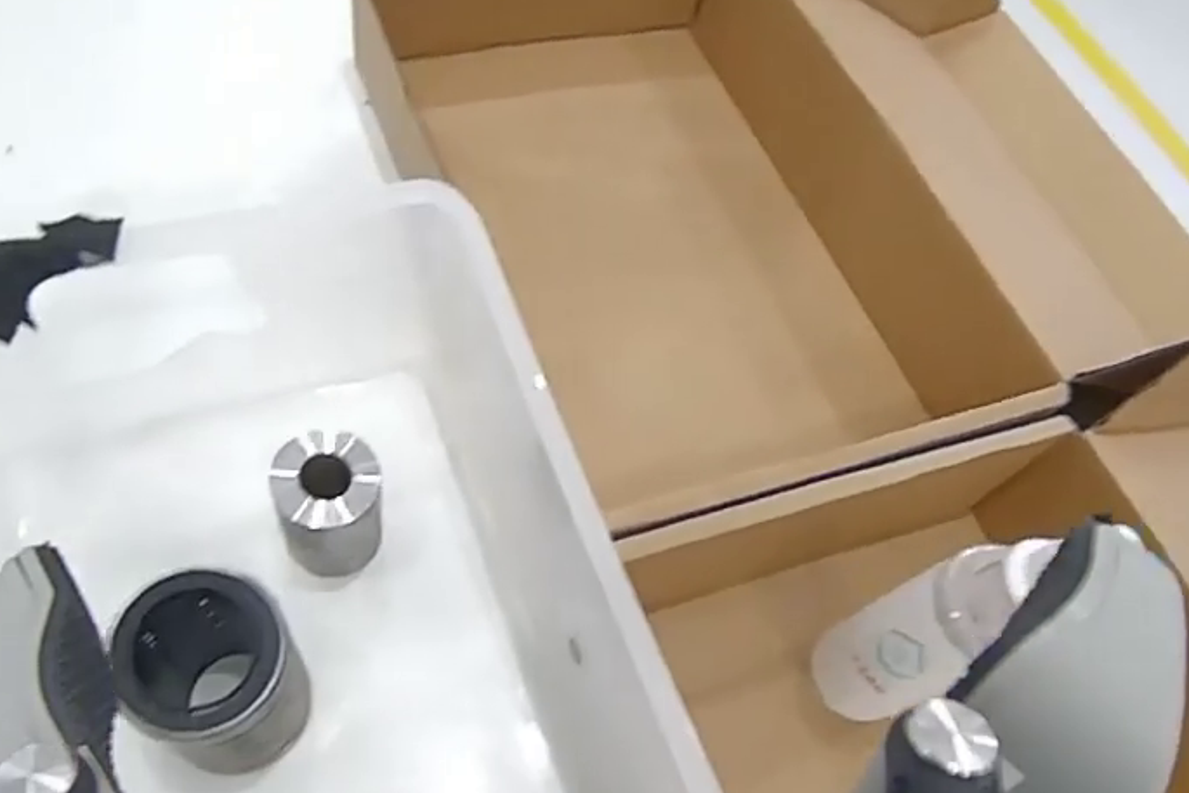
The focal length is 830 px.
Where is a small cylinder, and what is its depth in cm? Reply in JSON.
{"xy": [205, 661], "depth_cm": 28.5}
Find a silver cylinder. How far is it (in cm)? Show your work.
Position in the image: (321, 478)
Opposite edges: (273, 504), (381, 504)
Size in the image = 381 - 273 = 108 px
True size: about 3.5 cm
Depth = focal length * true size / size in the image = 830 * 3.5 / 108 = 26.9 cm
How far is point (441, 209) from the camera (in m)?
0.281
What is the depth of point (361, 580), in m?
0.322
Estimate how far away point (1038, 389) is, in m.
0.332
